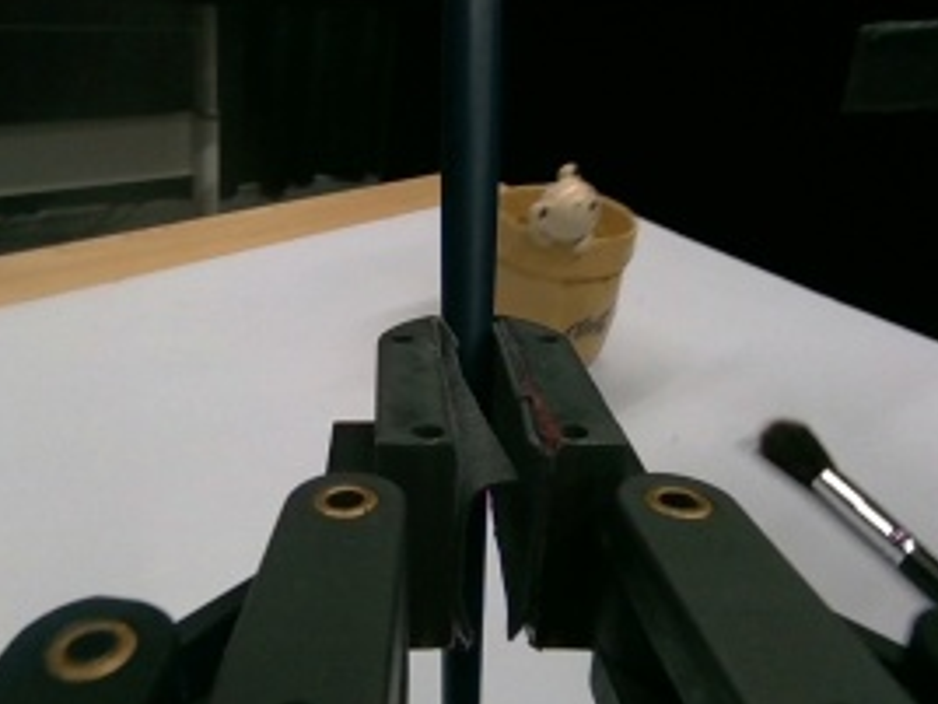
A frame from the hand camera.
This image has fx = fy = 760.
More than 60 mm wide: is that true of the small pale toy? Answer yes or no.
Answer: no
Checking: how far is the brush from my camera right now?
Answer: approx. 333 mm
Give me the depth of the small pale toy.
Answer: approx. 319 mm
